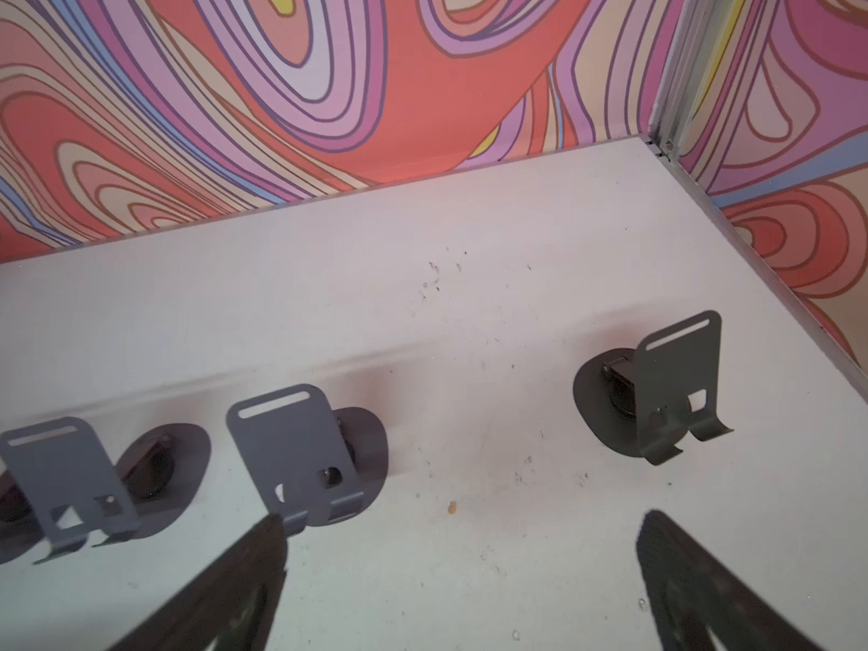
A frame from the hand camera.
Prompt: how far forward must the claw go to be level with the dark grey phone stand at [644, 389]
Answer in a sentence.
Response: Only counting the approach direction, the dark grey phone stand at [644, 389] is forward of the fingertip plane by 11.6cm.

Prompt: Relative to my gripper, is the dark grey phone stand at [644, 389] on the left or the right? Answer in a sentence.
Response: The dark grey phone stand at [644, 389] lies to the gripper's right.

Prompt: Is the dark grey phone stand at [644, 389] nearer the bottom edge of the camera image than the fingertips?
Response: No.

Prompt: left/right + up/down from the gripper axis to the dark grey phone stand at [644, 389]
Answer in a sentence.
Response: In the tool frame, pointing the fingers straight at the dark grey phone stand at [644, 389] calls for a shift of 10.5cm right and 4.1cm down.

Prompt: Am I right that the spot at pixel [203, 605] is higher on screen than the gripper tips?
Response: No.

